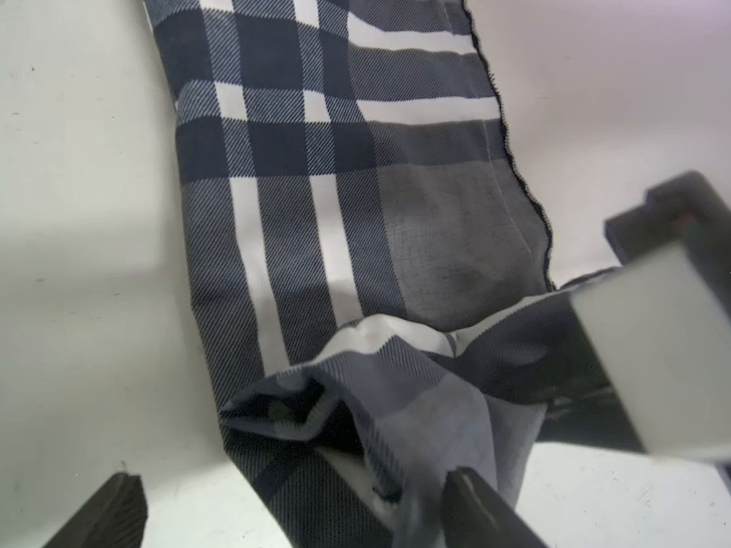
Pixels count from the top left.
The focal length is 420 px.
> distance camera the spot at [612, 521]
about 25.7 centimeters
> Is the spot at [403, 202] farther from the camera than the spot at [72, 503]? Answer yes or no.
yes
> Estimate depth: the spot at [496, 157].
about 26.5 centimeters
